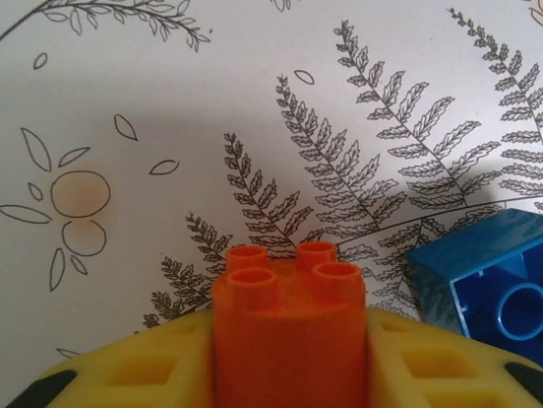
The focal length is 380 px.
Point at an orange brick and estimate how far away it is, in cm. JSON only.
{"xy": [285, 307], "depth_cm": 7.1}
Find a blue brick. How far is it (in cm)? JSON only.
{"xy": [514, 293], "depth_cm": 8.6}
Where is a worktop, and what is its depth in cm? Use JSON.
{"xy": [161, 96], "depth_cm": 8.7}
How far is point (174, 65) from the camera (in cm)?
8.6
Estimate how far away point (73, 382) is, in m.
0.061
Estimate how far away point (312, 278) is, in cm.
7.6
